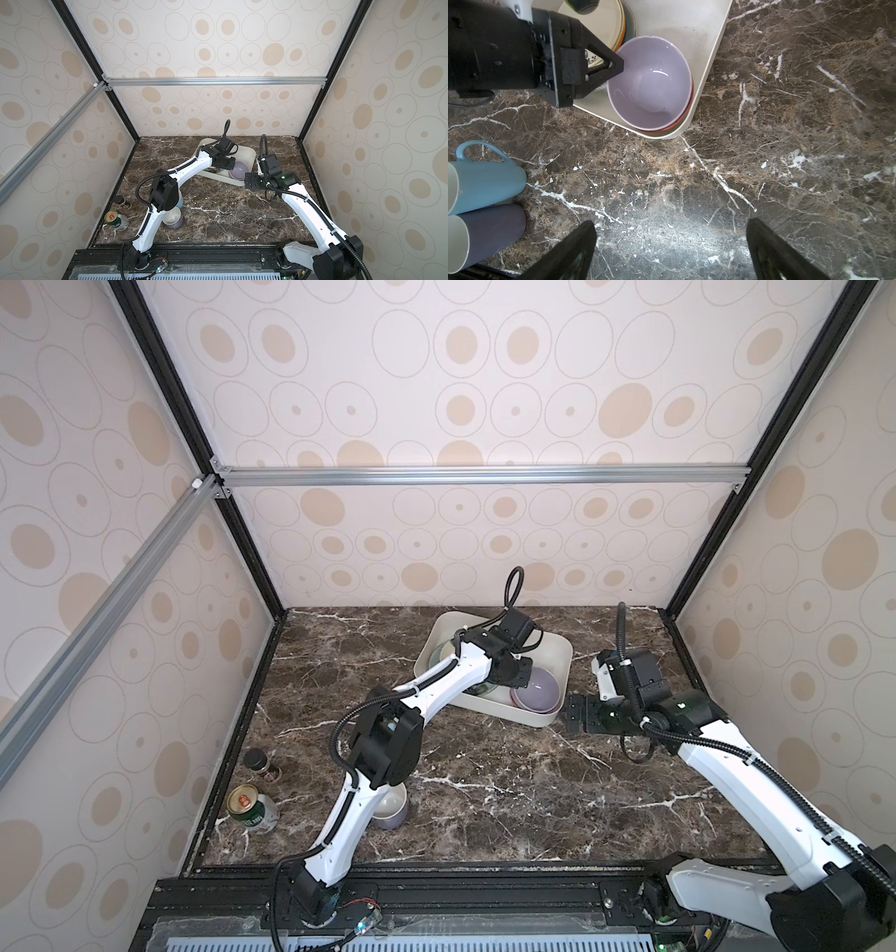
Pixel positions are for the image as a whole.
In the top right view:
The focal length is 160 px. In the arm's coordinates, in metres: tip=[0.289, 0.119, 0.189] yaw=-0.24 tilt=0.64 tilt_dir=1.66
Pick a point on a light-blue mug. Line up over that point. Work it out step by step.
Light-blue mug: pixel (490, 185)
Spot straight below the gripper: (694, 185)
Offset right in the image ~ -0.357 m
Offset up in the image ~ -0.001 m
Image right, in the arm's axes = (cos(yaw), sin(yaw)) = (cos(-0.24), sin(-0.24)) = (0.971, -0.238)
Image up, in the arm's axes = (-sin(yaw), cos(yaw)) = (0.238, 0.971)
Move = offset right * image right + offset up * image up = -0.357 * (0.971, -0.238) + (-0.001) * (0.238, 0.971) = (-0.347, 0.084) m
Target = tip + move = (0.289, 0.119) + (-0.347, 0.084) = (-0.058, 0.203) m
Distance to move = sqrt((-0.347)**2 + 0.084**2) = 0.357 m
Lined up before the move (within 0.02 m)? 0.357 >= 0.02, so no
